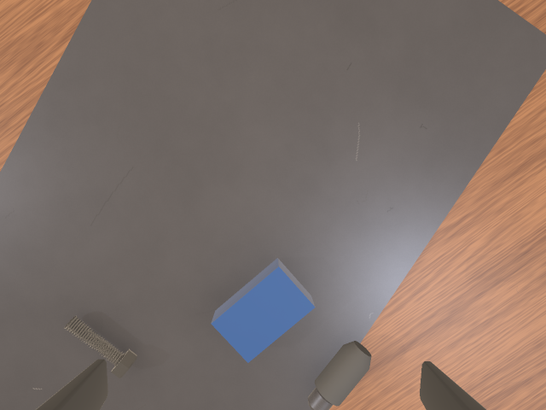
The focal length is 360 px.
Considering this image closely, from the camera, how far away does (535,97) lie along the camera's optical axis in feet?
0.75

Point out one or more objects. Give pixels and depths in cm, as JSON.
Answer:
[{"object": "block", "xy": [263, 310], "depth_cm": 22.0}, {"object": "plug", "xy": [339, 376], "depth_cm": 22.6}]

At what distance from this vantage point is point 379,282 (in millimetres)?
240

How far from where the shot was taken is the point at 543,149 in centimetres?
23.3

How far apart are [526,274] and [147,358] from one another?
0.27m

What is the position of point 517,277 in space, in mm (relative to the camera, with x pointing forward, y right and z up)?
(243, 167, -49)

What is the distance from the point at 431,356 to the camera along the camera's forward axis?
0.25 meters

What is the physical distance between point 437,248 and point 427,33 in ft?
0.45

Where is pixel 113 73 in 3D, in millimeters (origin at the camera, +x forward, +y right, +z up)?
(219, -98, 81)

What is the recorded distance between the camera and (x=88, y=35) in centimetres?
21.6

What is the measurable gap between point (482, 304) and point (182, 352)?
0.683 feet

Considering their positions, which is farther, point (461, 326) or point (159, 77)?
point (461, 326)

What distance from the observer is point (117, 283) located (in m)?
0.23

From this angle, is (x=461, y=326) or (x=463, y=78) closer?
(x=463, y=78)

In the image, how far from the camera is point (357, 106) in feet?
0.74

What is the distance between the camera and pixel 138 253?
233 mm

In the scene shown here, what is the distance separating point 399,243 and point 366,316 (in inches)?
2.14
